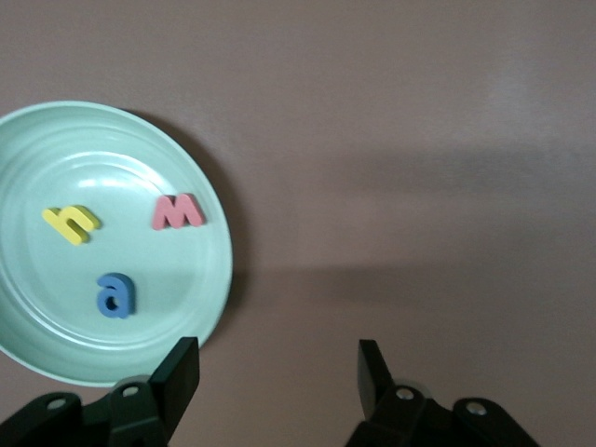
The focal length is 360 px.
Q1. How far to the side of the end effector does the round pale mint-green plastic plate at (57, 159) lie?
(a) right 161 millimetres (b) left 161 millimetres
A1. (b)

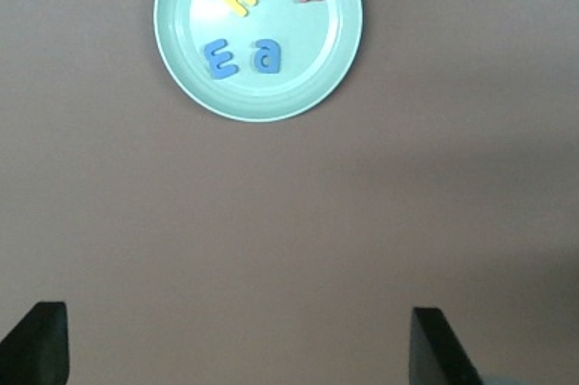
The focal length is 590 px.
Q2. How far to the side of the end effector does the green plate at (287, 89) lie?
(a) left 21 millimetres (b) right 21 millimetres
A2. (b)

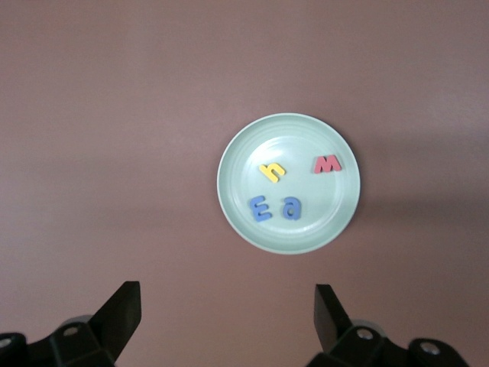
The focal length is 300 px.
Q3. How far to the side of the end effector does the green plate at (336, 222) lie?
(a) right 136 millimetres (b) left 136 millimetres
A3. (a)

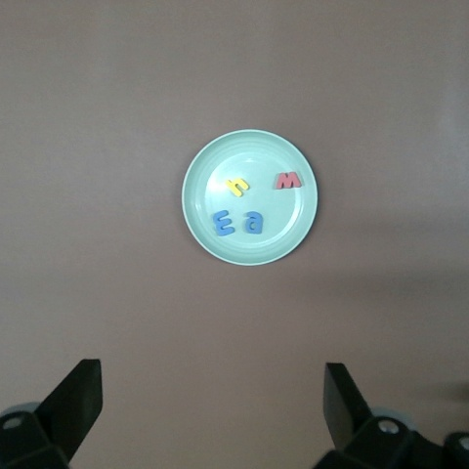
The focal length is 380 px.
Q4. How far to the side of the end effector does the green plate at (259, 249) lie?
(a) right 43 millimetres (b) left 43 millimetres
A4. (a)

